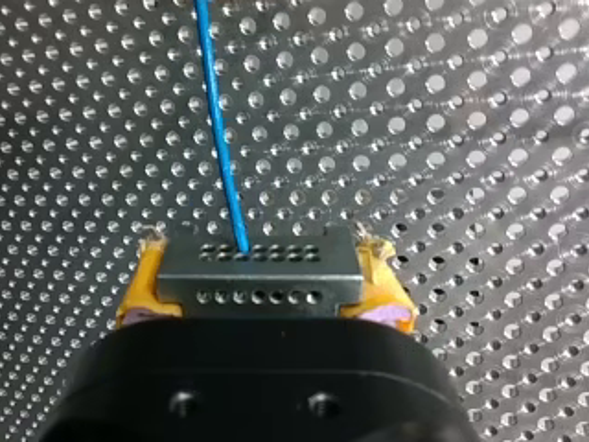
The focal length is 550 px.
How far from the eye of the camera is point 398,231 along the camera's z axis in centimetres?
32.5

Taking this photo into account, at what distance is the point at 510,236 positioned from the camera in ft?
1.002

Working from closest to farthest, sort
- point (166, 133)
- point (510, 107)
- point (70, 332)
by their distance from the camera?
1. point (510, 107)
2. point (166, 133)
3. point (70, 332)

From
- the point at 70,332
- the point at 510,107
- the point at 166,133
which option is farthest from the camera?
the point at 70,332

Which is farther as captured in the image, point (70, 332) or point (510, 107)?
point (70, 332)

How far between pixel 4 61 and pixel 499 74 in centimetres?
31.9

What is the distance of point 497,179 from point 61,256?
31.0 centimetres

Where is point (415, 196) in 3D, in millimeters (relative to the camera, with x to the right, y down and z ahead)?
(67, -14, 315)

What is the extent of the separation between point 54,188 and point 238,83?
0.166 metres

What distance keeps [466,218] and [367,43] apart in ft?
0.356

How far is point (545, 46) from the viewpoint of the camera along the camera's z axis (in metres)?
0.276

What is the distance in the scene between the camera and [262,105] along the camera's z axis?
0.328 meters

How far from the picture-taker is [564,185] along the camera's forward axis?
29.1cm

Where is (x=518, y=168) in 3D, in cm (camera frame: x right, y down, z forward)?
(11.5, -2.7, 29.5)

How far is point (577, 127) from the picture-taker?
282 mm

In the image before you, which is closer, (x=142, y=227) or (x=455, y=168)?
(x=455, y=168)

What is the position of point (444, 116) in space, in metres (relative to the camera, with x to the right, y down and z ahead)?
(0.079, -0.055, 0.299)

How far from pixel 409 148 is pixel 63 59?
231 mm

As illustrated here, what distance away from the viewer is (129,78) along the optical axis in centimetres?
35.1

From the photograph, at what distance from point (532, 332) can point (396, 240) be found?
9.0 cm

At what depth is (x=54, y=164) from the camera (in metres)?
0.389

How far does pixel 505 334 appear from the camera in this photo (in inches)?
12.71
